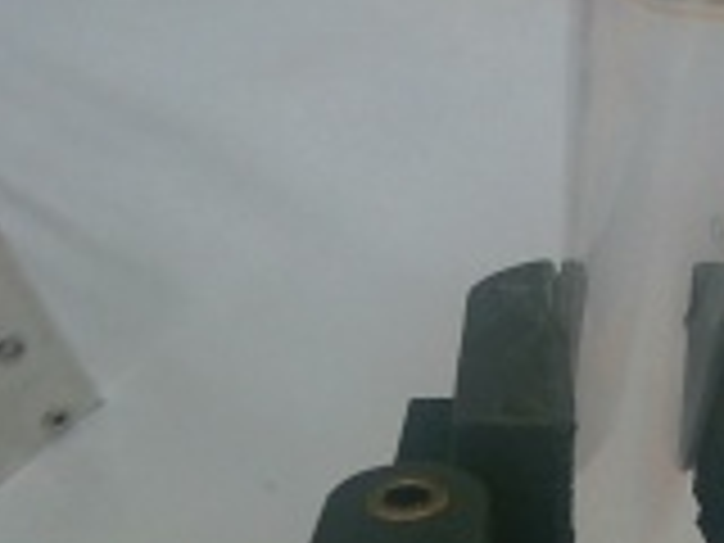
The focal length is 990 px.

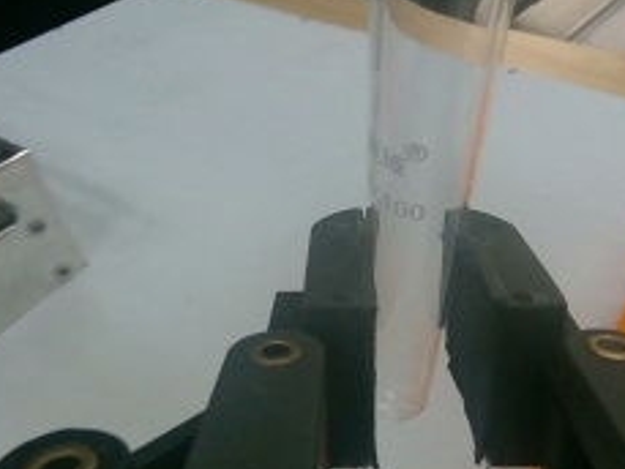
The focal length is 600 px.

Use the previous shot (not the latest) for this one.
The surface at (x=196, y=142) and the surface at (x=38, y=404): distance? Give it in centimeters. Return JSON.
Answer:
{"result_cm": 14.7}
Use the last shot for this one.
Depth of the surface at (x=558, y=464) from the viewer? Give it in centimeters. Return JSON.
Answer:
{"result_cm": 7.3}
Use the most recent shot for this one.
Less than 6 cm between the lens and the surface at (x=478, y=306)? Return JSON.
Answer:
{"result": false}
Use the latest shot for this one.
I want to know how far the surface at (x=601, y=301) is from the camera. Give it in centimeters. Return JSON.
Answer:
{"result_cm": 26.3}
